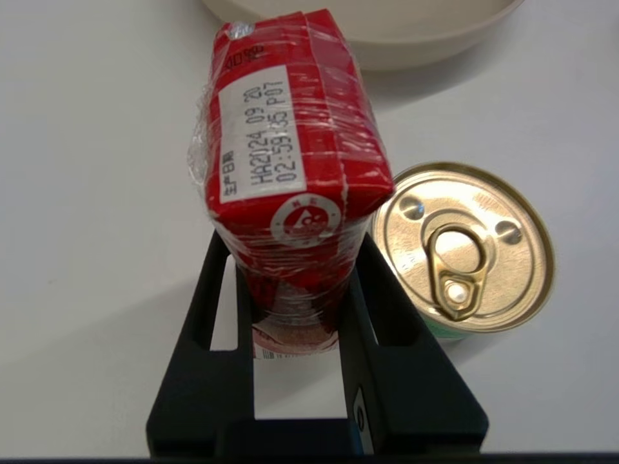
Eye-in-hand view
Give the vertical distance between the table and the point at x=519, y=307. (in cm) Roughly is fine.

3

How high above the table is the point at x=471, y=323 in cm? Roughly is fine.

3

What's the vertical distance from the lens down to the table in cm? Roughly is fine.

17

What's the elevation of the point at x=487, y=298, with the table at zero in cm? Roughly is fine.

3

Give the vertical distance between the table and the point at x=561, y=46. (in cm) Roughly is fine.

0

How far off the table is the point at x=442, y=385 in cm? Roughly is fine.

10

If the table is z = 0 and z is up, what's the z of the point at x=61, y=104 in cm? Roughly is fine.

0

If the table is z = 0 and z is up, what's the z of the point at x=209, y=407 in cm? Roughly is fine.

9

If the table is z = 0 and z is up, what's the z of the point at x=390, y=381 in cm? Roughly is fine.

10

